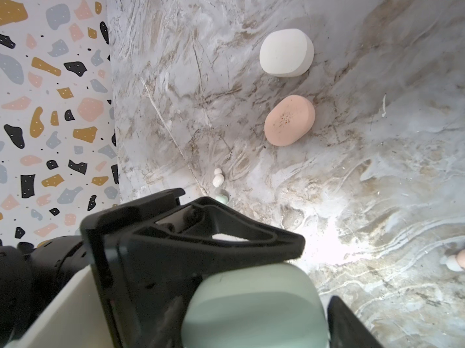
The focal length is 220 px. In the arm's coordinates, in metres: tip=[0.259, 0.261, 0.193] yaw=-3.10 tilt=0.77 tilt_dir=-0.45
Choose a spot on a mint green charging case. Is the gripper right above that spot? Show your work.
Mint green charging case: pixel (252, 319)
Spot straight below the gripper: (253, 308)
Gap right in the image ≈ 0.007 m
Gap up in the image ≈ 0.005 m (measured parallel to the ground, though from here the point appears below the landing spot)
Image right, in the arm's axes = (cos(yaw), sin(yaw)) = (cos(-3.10), sin(-3.10)) = (-0.999, -0.042)
Image up, in the arm's axes = (-sin(yaw), cos(yaw)) = (0.042, -0.999)
Move = gap right × image right + gap up × image up = 0.007 × (-0.999, -0.042) + 0.005 × (0.042, -0.999) = (-0.007, -0.005) m
Target = tip + move = (0.259, 0.261) + (-0.007, -0.005) = (0.252, 0.256) m
Length of the move = √((-0.007)² + (-0.005)²) = 0.009 m
Lined up (within 0.02 m)? 0.009 < 0.02, so yes
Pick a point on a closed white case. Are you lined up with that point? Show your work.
Closed white case: pixel (286, 52)
Spot straight below the gripper: (253, 308)
Gap right in the image ≈ -0.076 m (measured parallel to the ground, though from here the point appears right of the landing spot)
Gap up in the image ≈ 0.161 m
Image right, in the arm's axes = (cos(yaw), sin(yaw)) = (cos(-3.10), sin(-3.10)) = (-0.999, -0.042)
Image up, in the arm's axes = (-sin(yaw), cos(yaw)) = (0.042, -0.999)
Move = gap right × image right + gap up × image up = -0.076 × (-0.999, -0.042) + 0.161 × (0.042, -0.999) = (0.083, -0.158) m
Target = tip + move = (0.259, 0.261) + (0.083, -0.158) = (0.342, 0.103) m
Length of the move = √(0.083² + (-0.158)²) = 0.178 m
Lined up (within 0.02 m)? 0.178 ≥ 0.02, so no
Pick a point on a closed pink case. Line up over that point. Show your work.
Closed pink case: pixel (288, 120)
Spot straight below the gripper: (253, 308)
Gap right in the image ≈ -0.073 m (measured parallel to the ground, though from here the point appears right of the landing spot)
Gap up in the image ≈ 0.095 m
Image right, in the arm's axes = (cos(yaw), sin(yaw)) = (cos(-3.10), sin(-3.10)) = (-0.999, -0.042)
Image up, in the arm's axes = (-sin(yaw), cos(yaw)) = (0.042, -0.999)
Move = gap right × image right + gap up × image up = -0.073 × (-0.999, -0.042) + 0.095 × (0.042, -0.999) = (0.077, -0.092) m
Target = tip + move = (0.259, 0.261) + (0.077, -0.092) = (0.336, 0.169) m
Length of the move = √(0.077² + (-0.092)²) = 0.120 m
Lined up to begin with (within 0.02 m)? 0.120 ≥ 0.02, so no
